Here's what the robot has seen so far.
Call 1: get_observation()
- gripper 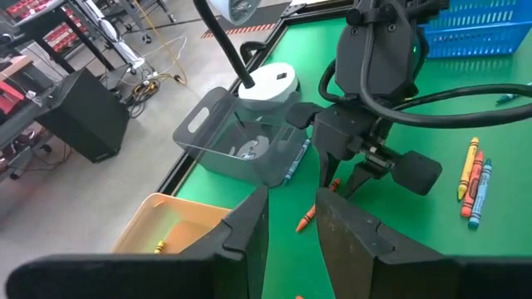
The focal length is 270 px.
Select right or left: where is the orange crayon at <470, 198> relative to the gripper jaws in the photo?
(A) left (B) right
B
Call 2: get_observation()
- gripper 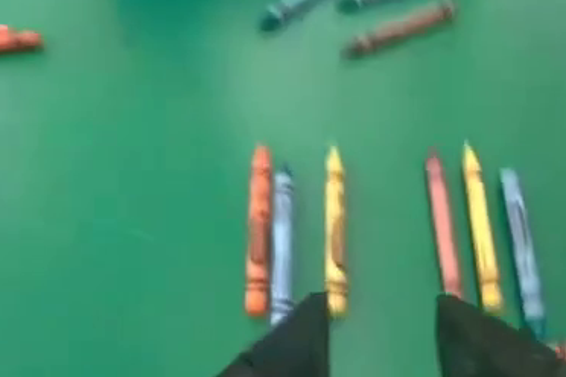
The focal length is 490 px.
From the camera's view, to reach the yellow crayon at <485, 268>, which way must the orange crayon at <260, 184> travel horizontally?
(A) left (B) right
B
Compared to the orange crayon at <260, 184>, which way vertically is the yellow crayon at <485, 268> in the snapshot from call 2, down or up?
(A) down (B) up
A
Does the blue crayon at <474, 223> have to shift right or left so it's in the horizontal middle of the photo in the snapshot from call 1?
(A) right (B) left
B
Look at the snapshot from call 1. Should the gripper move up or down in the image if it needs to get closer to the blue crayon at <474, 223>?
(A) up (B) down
B
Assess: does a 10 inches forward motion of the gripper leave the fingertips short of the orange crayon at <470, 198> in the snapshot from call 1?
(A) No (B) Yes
A
